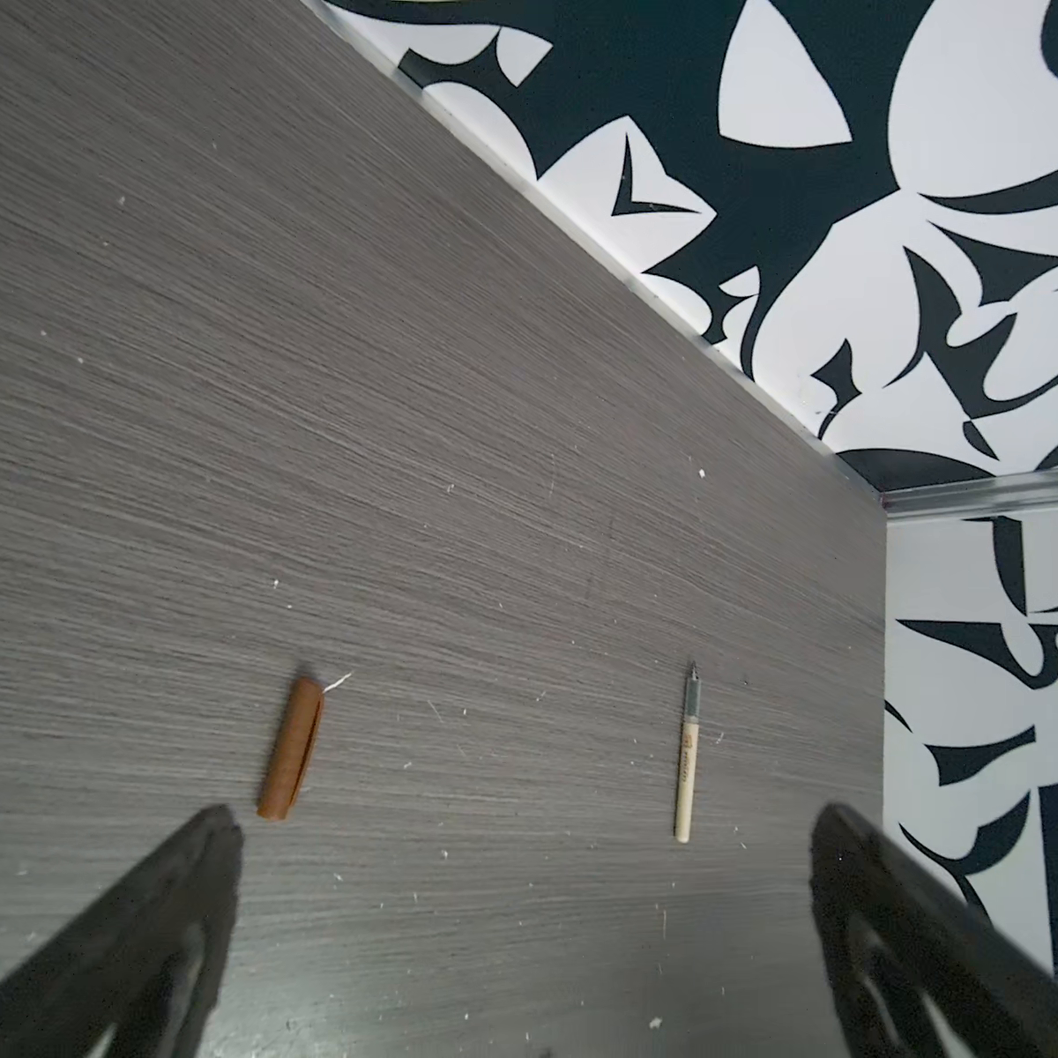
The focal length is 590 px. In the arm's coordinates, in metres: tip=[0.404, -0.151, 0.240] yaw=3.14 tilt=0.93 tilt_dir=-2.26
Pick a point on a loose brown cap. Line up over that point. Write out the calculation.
Loose brown cap: at (293, 746)
Where the gripper would land: (192, 713)
Error right in the image: about 0.041 m
Error up in the image: about -0.016 m
Image right, in the arm's axes = (cos(yaw), sin(yaw)) = (cos(3.14), sin(3.14)) = (-1.000, 0.002)
Image up, in the arm's axes = (-sin(yaw), cos(yaw)) = (-0.002, -1.000)
Move = error right * image right + error up * image up = 0.041 * (-1.000, 0.002) + (-0.016) * (-0.002, -1.000) = (-0.041, 0.016) m
Target = tip + move = (0.404, -0.151) + (-0.041, 0.016) = (0.363, -0.135) m
Length of the move = sqrt((-0.041)^2 + 0.016^2) = 0.044 m
Lined up already (within 0.02 m)? 0.044 >= 0.02, so no
